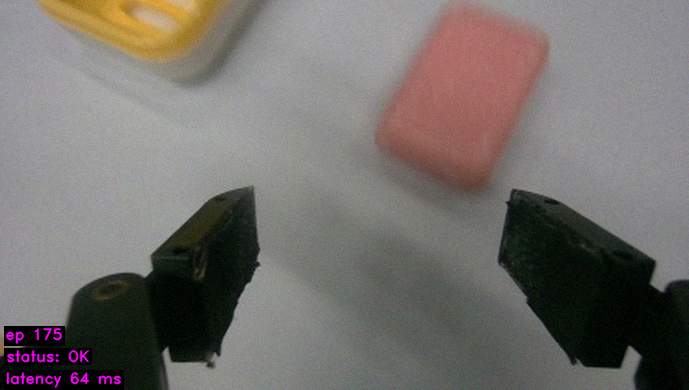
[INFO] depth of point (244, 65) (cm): 19.2
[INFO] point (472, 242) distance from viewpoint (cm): 16.3
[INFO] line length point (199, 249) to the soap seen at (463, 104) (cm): 12.1
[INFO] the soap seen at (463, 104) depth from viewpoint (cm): 14.7
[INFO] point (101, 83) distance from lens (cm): 19.6
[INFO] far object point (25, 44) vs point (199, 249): point (25, 44)
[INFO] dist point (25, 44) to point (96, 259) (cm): 13.9
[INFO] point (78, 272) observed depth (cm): 17.3
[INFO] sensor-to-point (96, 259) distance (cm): 17.4
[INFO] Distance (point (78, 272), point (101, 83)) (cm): 10.3
